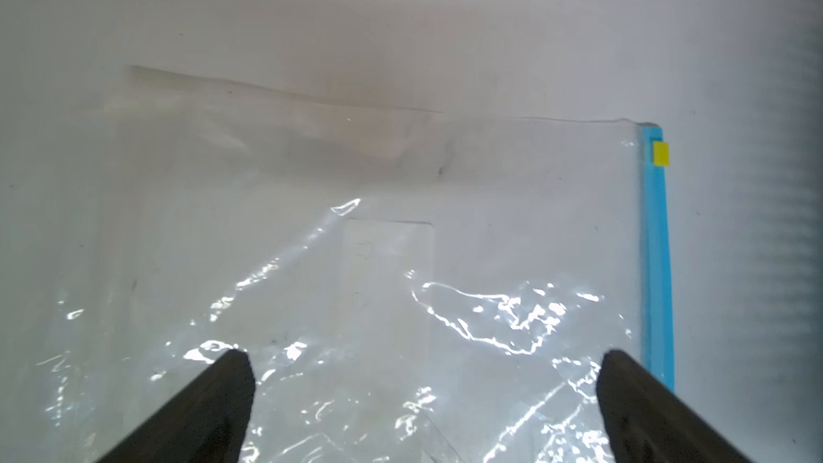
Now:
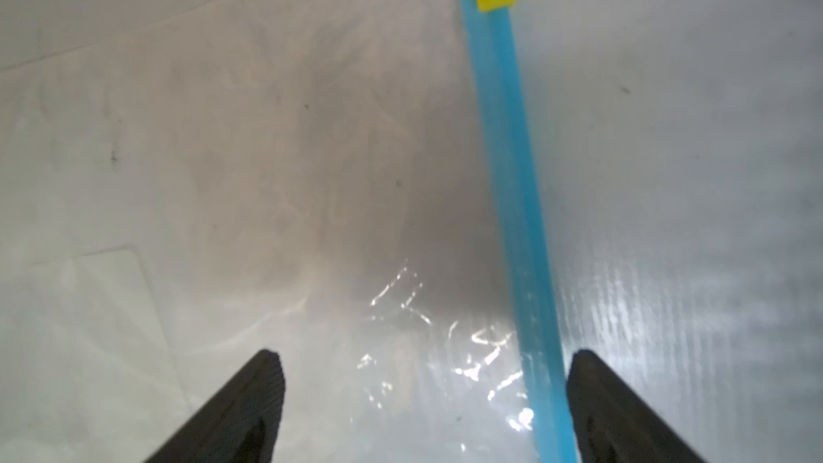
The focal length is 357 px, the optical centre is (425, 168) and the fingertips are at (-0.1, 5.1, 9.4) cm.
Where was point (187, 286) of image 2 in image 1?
[459, 257]
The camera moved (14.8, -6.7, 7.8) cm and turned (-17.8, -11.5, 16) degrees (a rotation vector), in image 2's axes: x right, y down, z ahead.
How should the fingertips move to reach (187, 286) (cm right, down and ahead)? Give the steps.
Match in image 1: (459, 257)
Lens distortion: small
With the camera's turn undone = (459, 257) rotated by (17.8, 11.5, -16) degrees = (540, 123)
Disparity in x = 540 - 187 = 353 px
Pixels from centre = 540 - 425 = 115 px
Depth = (focal length * move right - pixels from centre * move ahead) / disparity = (357 * 14.8 - 115 * 7.8) / 353 = (5283.6 - 897) / 353 = 4386.6 / 353 = 12.4 cm
Right of the camera ≈ -8.3 cm
Down from the camera ≈ 3.8 cm
From the fingertips = (right, down, depth) - fingertips = (-8.3, 3.8, 12.4) - (-0.1, 5.1, 9.4) = (-8.2, -1.3, 3.0) cm
Is that point where the fingertips would close? no
